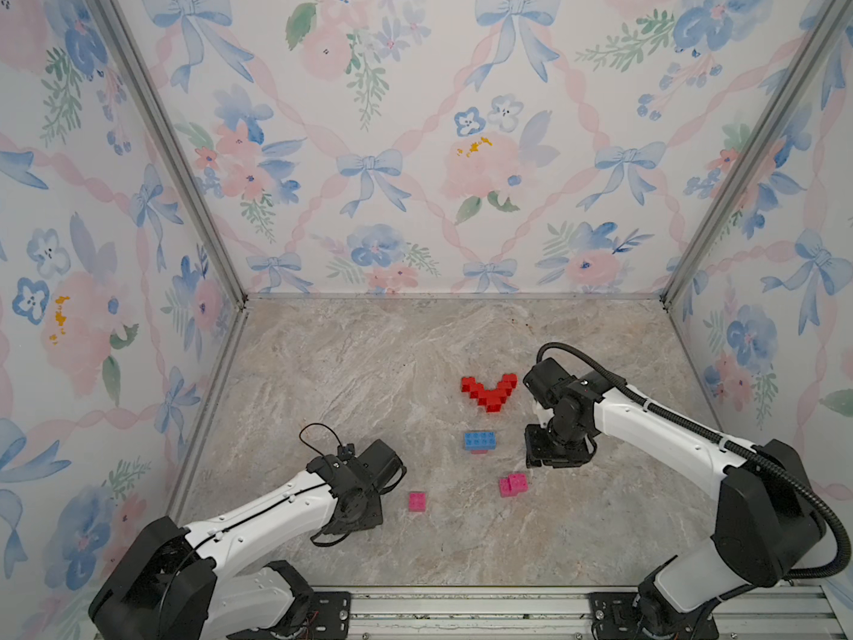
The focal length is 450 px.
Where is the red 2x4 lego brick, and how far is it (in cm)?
(486, 396), 100.9 cm
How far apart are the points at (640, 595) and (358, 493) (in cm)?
47.1
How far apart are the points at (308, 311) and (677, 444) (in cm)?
93.9
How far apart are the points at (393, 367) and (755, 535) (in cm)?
77.6
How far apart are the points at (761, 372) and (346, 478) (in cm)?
87.1
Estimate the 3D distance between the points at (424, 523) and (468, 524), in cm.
8.4
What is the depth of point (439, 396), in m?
1.036
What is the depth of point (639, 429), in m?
0.557
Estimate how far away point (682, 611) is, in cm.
62.7
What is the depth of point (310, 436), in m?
0.973
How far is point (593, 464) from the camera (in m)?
0.935
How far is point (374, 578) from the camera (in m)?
0.799
